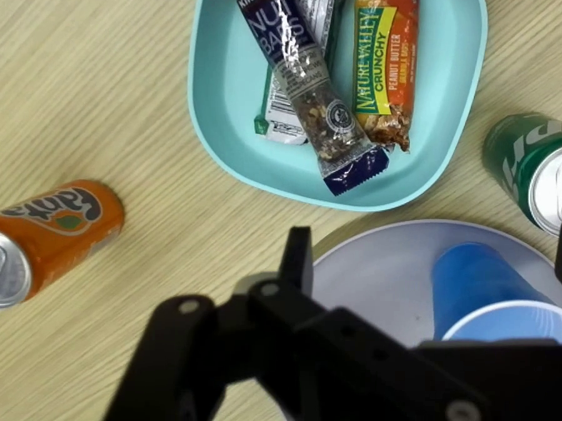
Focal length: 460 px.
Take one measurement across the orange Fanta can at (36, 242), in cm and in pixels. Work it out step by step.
True size ≈ 5.6 cm
Endpoints: (20, 203), (52, 281)
Apparent size = √((52 − 20)² + (281 − 203)²) = 84 px
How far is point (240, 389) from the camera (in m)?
0.41
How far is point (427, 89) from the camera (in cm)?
32.8
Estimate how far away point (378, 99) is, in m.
0.30
